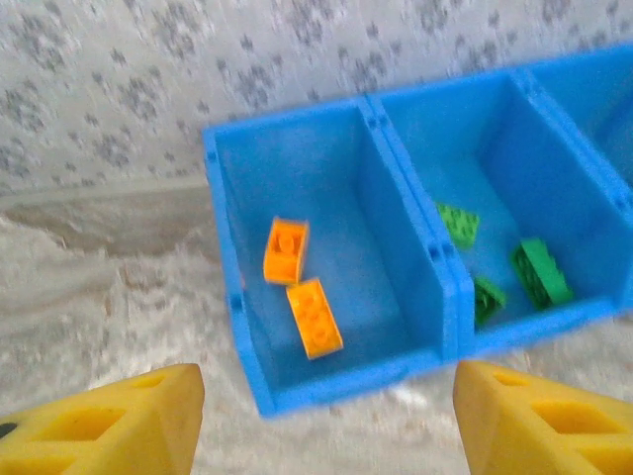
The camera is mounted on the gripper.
1. After img = np.fliplr(img), which side of the orange-yellow lego near <319, 333> is the green brick near <491, 299> on, right or left?
Left.
2. Does the orange-yellow lego near <319, 333> sit sideways between the green lego near <544, 282> and the image's left edge?
Yes.
3. Suppose the green lego near <544, 282> and a cup placed at the exact middle of the image trade positions. Which way does the green lego near <544, 282> travel, left or right?
Left.
